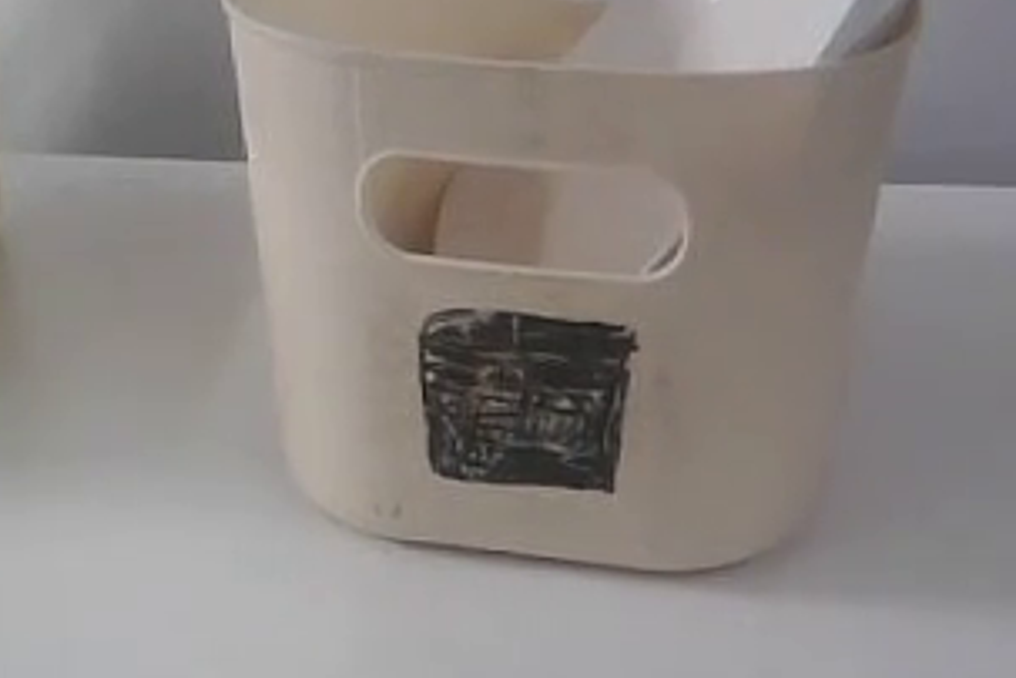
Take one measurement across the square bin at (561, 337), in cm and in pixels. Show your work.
Physical size: about 15.5 cm
Edge pixels: (253, 162), (869, 235)
Size in the image = sqrt((869 - 253)^2 + (235 - 162)^2) = 620 px
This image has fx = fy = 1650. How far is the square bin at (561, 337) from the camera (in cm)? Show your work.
Distance = focal length * physical size / size in the image = 1650 * 15.5 / 620 = 41.2 cm
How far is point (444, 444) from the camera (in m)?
0.457
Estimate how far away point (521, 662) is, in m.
0.447
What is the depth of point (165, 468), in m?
0.532
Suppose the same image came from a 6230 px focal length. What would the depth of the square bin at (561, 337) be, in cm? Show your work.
Distance = focal length * physical size / size in the image = 6230 * 15.5 / 620 = 155.8 cm
